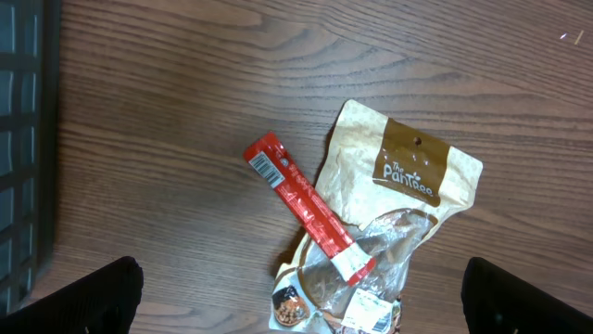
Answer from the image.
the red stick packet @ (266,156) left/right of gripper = left
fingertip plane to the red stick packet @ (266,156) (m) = 0.17
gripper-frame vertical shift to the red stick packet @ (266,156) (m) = down by 0.04
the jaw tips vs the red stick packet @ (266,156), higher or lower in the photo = lower
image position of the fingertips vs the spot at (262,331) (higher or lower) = higher
